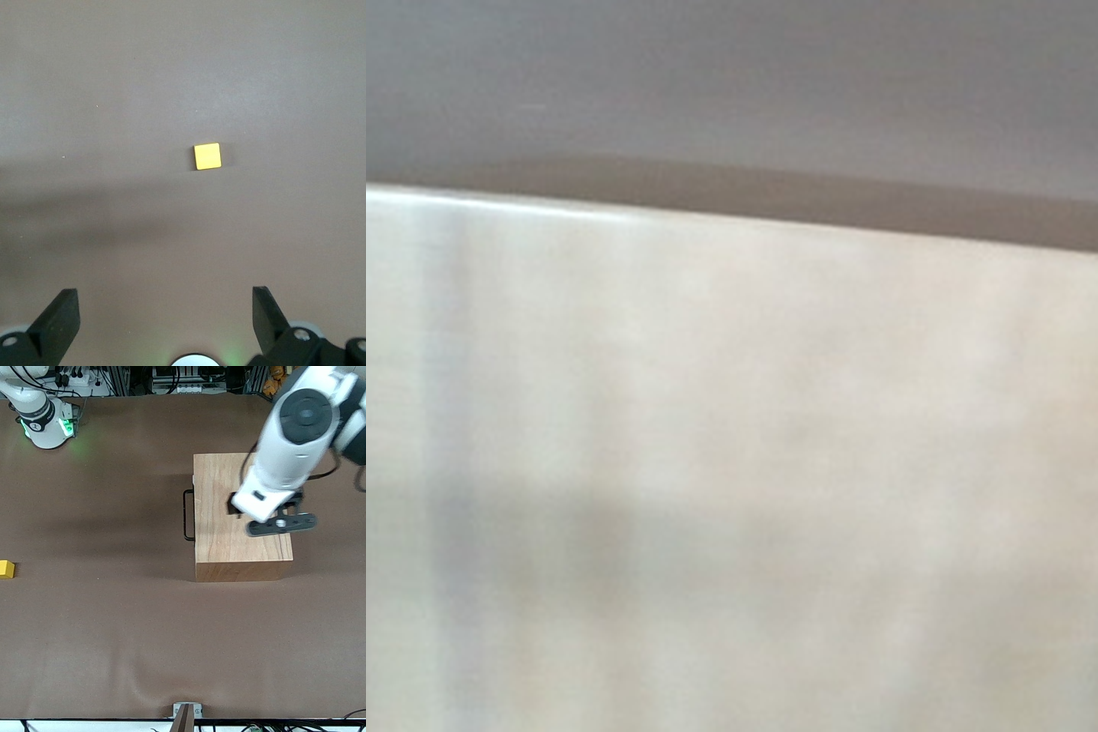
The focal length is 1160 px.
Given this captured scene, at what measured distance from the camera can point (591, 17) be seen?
1.621ft

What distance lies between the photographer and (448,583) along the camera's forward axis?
31.6 centimetres

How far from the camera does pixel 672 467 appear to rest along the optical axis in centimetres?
29.9

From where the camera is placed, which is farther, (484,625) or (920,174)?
(920,174)

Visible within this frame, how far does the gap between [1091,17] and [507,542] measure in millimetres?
312

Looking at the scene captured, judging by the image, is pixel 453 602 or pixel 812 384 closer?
pixel 812 384

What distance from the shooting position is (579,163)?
506mm

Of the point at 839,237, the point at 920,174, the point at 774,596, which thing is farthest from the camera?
the point at 920,174

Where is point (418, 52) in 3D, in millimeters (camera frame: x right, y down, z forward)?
(-129, -131, 511)

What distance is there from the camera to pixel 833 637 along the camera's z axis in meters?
0.301

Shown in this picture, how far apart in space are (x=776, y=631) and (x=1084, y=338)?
11.0cm

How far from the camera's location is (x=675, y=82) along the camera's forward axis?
1.616 feet

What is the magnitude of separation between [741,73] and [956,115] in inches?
3.56

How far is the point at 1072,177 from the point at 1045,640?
241 mm

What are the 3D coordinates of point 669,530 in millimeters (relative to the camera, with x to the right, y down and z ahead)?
(-15, 43, 302)

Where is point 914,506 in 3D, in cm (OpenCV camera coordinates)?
(4.6, 3.6, 29.0)

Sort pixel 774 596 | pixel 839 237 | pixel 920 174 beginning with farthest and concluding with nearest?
pixel 920 174 → pixel 774 596 → pixel 839 237

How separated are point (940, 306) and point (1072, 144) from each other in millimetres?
223

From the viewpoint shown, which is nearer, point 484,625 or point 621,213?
point 621,213

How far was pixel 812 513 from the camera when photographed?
0.295 meters

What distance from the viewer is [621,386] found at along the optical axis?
297 mm

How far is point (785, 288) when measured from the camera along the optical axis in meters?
0.285

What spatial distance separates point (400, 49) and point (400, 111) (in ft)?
0.084
